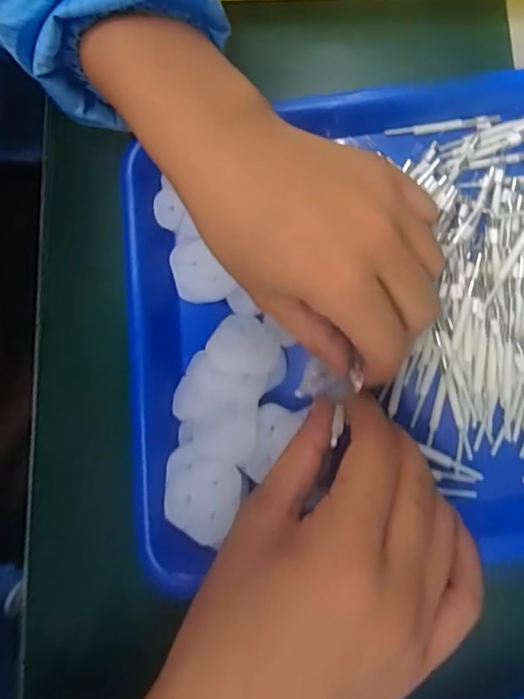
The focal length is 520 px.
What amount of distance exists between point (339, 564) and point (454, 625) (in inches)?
2.70

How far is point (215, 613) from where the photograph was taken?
0.242 m

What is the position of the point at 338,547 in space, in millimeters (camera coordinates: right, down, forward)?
(33, 70, 223)

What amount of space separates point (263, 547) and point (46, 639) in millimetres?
184

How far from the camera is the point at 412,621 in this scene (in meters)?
0.224

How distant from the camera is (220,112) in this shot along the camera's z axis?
225 millimetres

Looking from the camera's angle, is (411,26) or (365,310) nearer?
(365,310)

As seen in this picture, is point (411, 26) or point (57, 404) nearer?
point (411, 26)

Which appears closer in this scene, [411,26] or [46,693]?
[411,26]

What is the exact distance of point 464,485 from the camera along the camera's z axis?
297 mm

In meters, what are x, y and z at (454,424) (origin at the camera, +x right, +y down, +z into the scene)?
(0.109, 0.040, 0.295)

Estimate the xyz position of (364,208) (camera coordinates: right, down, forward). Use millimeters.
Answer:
(45, -60, 216)

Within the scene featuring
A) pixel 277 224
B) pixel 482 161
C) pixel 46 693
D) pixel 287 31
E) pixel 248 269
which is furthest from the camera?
pixel 46 693

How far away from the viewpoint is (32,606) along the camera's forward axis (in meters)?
0.371

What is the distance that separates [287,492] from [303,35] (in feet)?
0.862

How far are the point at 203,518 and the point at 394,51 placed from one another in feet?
0.957

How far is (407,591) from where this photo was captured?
8.82 inches

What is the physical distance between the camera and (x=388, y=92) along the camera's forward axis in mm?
261

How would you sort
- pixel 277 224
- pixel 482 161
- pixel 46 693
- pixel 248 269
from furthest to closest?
pixel 46 693 → pixel 482 161 → pixel 248 269 → pixel 277 224

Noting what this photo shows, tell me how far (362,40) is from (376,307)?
0.194 meters

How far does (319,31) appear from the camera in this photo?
0.975 feet

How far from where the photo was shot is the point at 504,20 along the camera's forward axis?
0.260 m

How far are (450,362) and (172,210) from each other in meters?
0.177
